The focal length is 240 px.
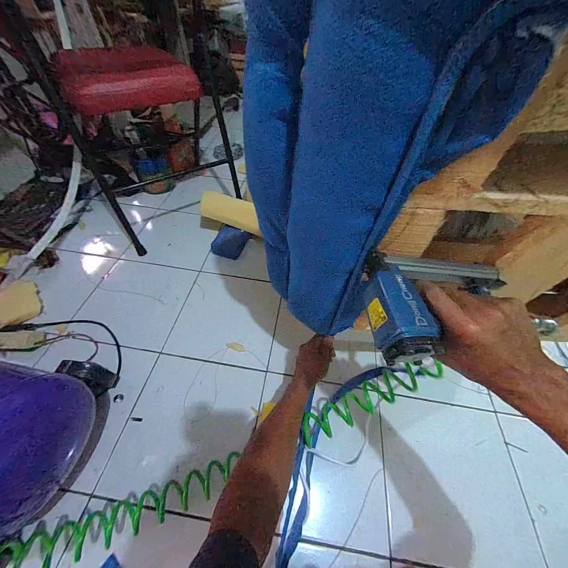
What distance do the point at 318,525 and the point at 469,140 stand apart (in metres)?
0.646

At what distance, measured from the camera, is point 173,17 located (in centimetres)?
130.6

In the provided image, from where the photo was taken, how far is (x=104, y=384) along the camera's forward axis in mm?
574

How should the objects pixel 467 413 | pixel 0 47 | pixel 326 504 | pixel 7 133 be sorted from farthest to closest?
pixel 7 133
pixel 0 47
pixel 467 413
pixel 326 504

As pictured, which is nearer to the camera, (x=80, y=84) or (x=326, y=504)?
(x=326, y=504)

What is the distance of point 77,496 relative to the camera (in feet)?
1.557

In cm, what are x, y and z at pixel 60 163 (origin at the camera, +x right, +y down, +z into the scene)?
(-95.6, -51.8, 103.5)

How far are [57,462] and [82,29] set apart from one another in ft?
4.338

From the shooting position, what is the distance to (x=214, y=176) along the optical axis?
3.953ft

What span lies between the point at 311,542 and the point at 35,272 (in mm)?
1025

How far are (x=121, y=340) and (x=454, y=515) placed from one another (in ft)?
2.879

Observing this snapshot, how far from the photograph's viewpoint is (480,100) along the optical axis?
0.180 meters

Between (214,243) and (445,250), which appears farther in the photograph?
(214,243)

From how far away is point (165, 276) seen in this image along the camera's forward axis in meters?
0.824

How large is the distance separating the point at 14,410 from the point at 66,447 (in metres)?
0.130

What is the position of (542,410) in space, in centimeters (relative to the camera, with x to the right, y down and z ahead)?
(23.2, 11.4, 21.6)

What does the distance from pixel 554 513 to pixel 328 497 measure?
445 mm

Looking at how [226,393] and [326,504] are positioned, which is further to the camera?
[226,393]

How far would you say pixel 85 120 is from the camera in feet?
3.139

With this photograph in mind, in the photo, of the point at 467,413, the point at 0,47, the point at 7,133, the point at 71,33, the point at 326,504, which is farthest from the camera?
the point at 7,133

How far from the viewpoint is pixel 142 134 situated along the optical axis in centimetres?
99.5

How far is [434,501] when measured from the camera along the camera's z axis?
501 mm

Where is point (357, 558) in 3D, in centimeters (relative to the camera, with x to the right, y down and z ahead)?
(13.7, 51.1, 45.0)
